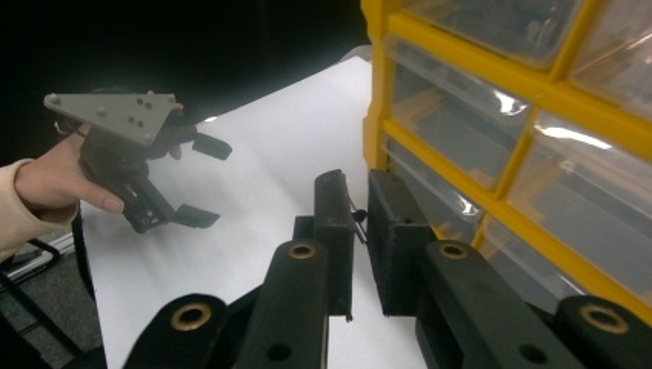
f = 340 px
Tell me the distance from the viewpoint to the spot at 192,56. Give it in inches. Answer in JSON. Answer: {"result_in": 19.7}
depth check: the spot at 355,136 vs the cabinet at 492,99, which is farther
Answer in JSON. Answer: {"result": "spot at 355,136"}
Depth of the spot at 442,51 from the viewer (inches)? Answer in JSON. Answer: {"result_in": 8.4}
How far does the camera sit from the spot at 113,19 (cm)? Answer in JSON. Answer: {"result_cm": 43.3}
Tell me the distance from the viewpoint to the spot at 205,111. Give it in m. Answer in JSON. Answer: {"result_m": 0.552}
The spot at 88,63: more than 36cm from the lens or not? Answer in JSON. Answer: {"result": true}
